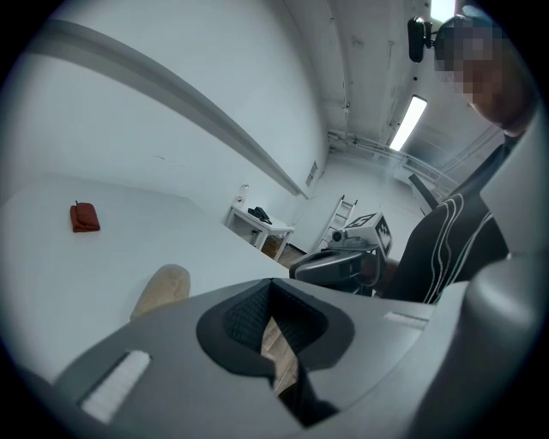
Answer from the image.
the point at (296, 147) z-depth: 1.74 m.
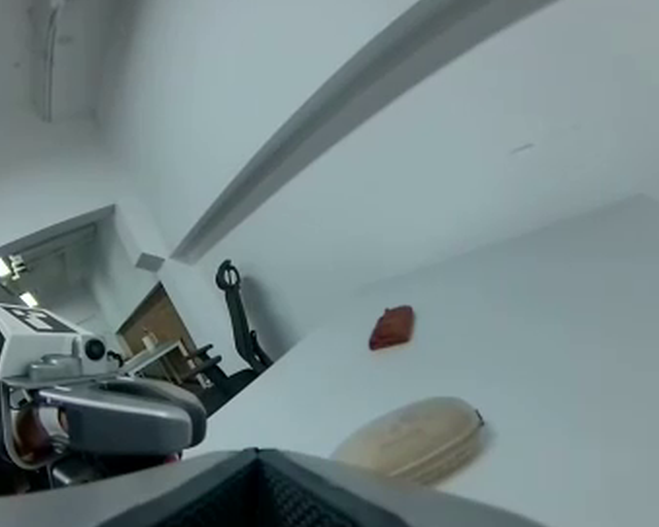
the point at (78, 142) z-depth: 1.73 m.
